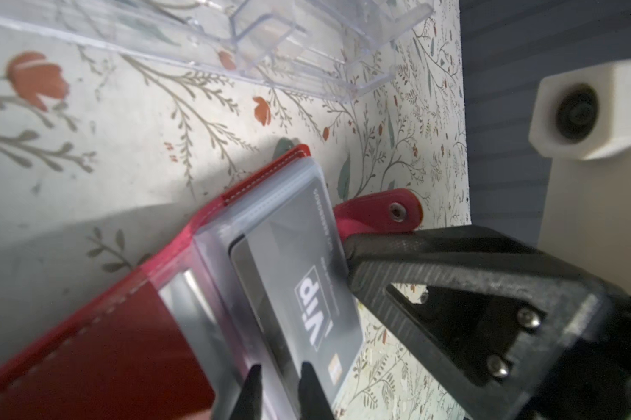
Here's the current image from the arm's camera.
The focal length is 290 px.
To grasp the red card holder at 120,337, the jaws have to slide left.
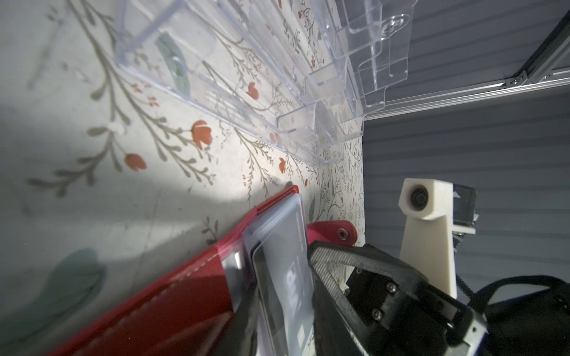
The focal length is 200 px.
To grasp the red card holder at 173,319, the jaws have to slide left.
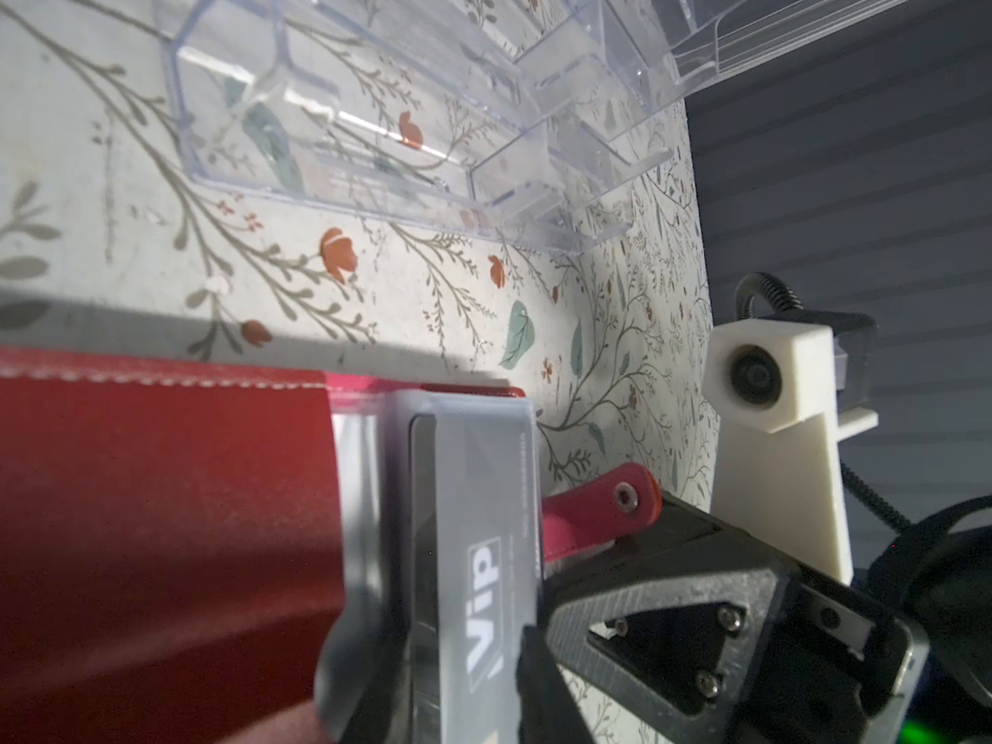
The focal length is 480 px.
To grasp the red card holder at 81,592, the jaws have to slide left.
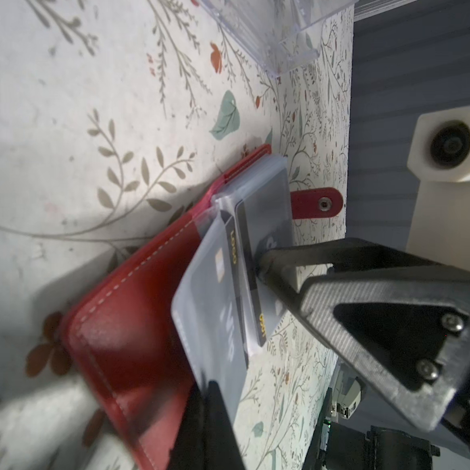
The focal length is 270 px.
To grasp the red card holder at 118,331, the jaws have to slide left.
